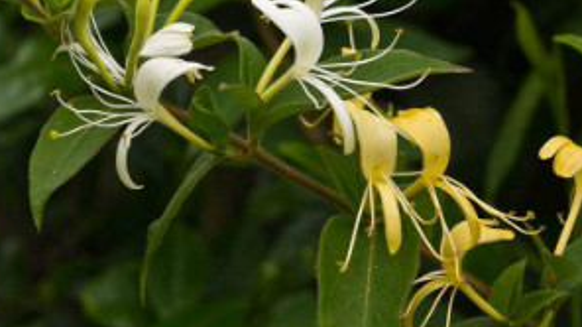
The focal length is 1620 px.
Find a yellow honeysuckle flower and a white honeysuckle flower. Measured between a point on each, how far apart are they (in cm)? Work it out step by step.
Yellow honeysuckle flower: pixel (380, 178), depth ≈ 31.6 cm
White honeysuckle flower: pixel (311, 64), depth ≈ 32.0 cm
Difference across the image ≈ 2.6 cm
Depth difference = 32.0 - 31.6 = 0.4 cm
Straight-line distance = √(difference across the image² + depth difference²) = √(2.6² + 0.4²) = 2.6 cm
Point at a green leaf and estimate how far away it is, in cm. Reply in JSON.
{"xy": [362, 306], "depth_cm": 31.6}
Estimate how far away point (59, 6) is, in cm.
32.6
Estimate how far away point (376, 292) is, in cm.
31.6
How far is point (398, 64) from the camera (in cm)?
32.1
